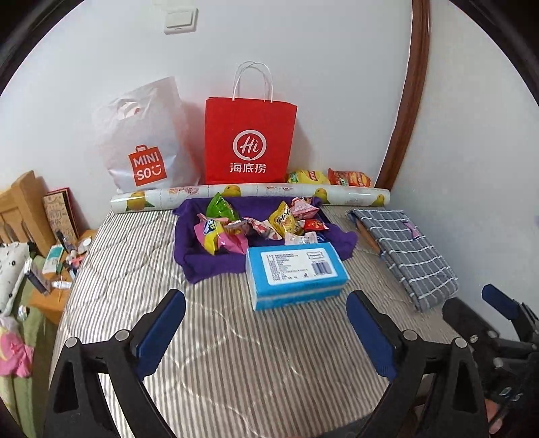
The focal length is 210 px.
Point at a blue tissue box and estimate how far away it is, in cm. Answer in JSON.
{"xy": [296, 266], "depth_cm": 31.6}
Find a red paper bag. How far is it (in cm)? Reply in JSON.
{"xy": [249, 142], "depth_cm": 48.1}
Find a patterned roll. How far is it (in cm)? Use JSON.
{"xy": [249, 194], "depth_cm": 51.5}
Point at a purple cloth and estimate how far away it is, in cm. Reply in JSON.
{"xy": [209, 266], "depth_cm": 34.1}
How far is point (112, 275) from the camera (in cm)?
31.3
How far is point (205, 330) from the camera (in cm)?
27.1
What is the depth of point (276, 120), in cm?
45.7
